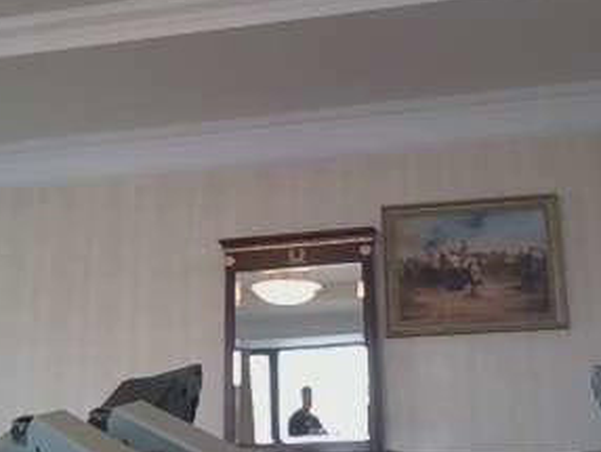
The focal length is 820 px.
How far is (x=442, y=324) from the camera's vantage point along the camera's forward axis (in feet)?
11.967

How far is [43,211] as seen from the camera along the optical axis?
168.05 inches

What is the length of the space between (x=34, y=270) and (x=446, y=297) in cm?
204.6

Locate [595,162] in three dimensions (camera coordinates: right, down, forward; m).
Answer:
(1.341, -0.286, 3.645)

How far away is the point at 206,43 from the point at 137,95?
60.6 cm

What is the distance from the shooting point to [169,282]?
4.017 m

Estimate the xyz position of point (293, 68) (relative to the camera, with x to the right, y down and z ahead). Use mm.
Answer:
(-29, -673, 3497)

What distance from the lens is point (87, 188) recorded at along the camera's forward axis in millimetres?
4237

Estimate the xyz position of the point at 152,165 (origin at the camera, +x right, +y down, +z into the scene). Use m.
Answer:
(-0.737, -0.309, 4.185)

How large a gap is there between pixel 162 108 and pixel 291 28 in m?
0.959

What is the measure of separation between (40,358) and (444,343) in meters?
1.941

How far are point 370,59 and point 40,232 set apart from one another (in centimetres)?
193.2

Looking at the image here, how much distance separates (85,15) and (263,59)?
72.2cm

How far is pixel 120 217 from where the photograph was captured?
4.154 metres

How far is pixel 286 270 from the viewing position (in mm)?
3855

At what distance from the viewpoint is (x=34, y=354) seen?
4100mm

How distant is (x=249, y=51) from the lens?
131.44 inches

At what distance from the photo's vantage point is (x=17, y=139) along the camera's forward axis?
166.76 inches

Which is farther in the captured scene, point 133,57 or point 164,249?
point 164,249
